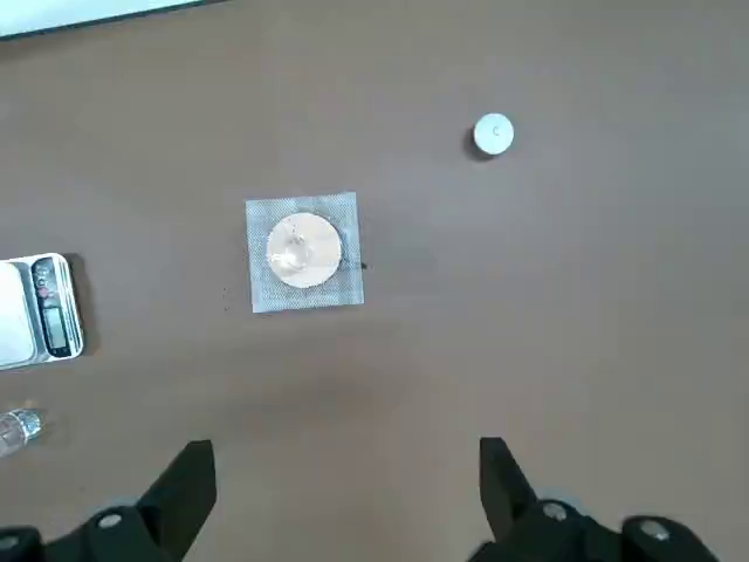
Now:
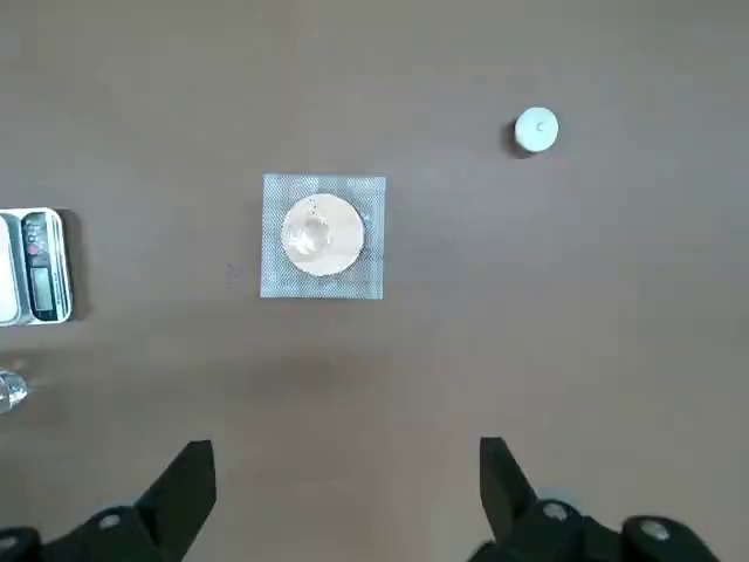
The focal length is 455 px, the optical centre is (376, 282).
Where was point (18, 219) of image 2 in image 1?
[28, 266]
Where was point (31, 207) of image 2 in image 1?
[38, 254]
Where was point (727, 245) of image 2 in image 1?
[683, 222]
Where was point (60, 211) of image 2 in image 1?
[66, 255]
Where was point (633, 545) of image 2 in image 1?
on the gripper
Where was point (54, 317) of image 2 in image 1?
[68, 353]
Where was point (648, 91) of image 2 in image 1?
[591, 90]
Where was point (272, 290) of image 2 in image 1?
[262, 306]
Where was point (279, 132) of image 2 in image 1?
[258, 163]
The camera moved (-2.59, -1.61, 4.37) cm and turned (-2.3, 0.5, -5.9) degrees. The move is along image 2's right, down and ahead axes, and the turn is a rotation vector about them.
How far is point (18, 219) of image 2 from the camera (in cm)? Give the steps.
In image 1: (28, 266)
Lens distortion: small
With the camera's turn undone = (28, 266) rotated by (2.3, -0.5, 5.9) degrees = (25, 211)
Shift in y = 211 - 219 = -8 px, too small to triangulate
Estimated depth ≈ 56.7 cm
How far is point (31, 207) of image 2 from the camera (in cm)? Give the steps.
In image 1: (38, 254)
Lens distortion: small
With the camera's turn undone = (38, 254) rotated by (2.3, -0.5, 5.9) degrees = (36, 200)
Shift in y = 200 - 207 = -7 px, too small to triangulate
Estimated depth ≈ 58.9 cm
